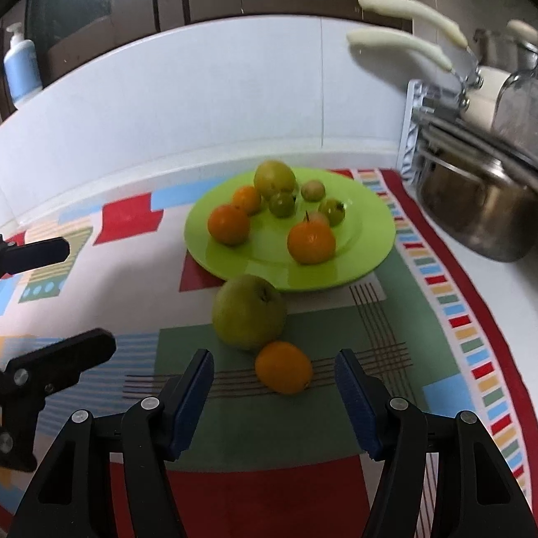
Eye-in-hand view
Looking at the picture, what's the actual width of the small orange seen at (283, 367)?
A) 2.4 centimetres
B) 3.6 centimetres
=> B)
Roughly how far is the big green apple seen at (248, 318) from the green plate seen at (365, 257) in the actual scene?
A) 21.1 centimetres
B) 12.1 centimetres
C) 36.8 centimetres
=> B)
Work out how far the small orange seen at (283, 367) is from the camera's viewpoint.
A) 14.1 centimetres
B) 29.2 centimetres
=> A)
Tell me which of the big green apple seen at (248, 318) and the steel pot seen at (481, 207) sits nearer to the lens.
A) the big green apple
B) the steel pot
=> A)
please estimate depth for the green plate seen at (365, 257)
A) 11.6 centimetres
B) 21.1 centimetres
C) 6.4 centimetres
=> B)
